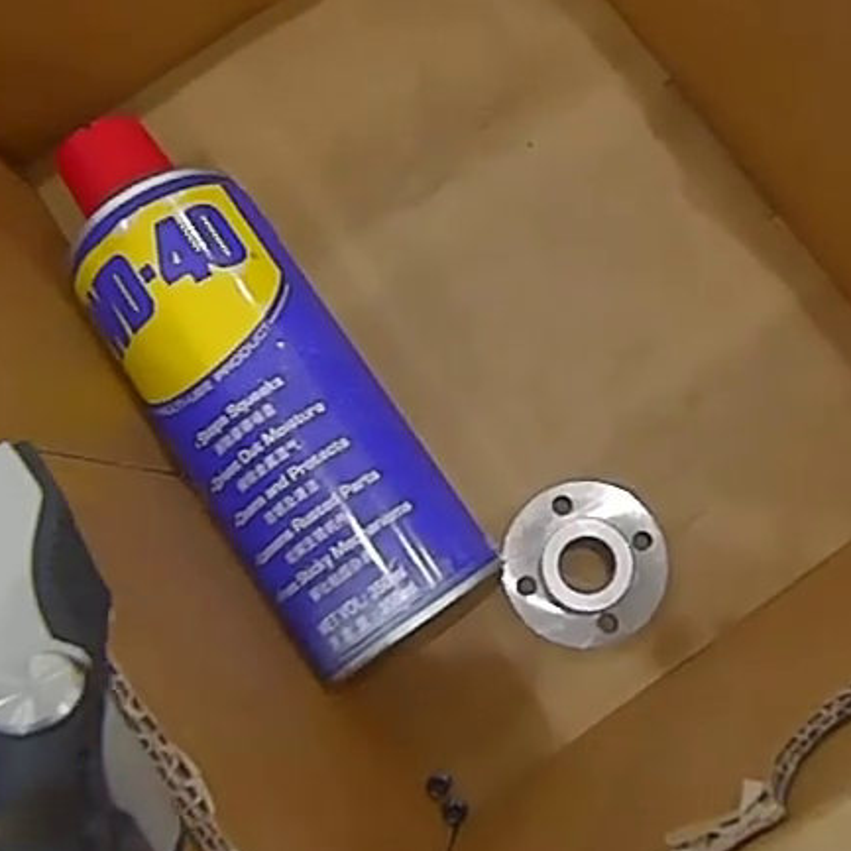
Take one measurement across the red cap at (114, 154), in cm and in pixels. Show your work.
Physical size ≈ 3.1 cm
Edge pixels: (65, 183), (152, 134)
Size in the image = sqrt((152 - 65)^2 + (183 - 134)^2) = 100 px
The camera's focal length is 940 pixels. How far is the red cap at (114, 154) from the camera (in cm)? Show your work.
Depth = focal length * physical size / size in the image = 940 * 3.1 / 100 = 29.1 cm
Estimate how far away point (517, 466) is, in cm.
32.5
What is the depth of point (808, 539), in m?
0.32
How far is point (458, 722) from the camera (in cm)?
31.4
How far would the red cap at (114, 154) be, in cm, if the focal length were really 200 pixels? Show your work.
Depth = focal length * physical size / size in the image = 200 * 3.1 / 100 = 6.2 cm
